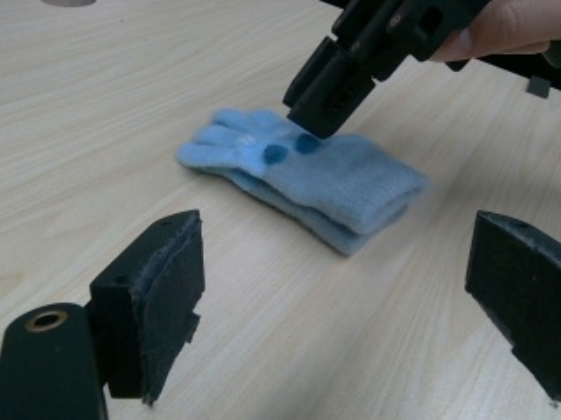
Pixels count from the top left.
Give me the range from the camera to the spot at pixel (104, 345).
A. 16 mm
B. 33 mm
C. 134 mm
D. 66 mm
D
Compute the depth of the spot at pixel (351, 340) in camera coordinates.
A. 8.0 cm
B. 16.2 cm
B
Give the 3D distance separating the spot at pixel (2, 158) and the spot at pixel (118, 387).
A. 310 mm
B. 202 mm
B
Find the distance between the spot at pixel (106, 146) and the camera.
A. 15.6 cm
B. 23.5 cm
B
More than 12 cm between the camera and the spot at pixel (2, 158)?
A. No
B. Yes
B
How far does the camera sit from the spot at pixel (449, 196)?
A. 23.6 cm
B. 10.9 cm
A
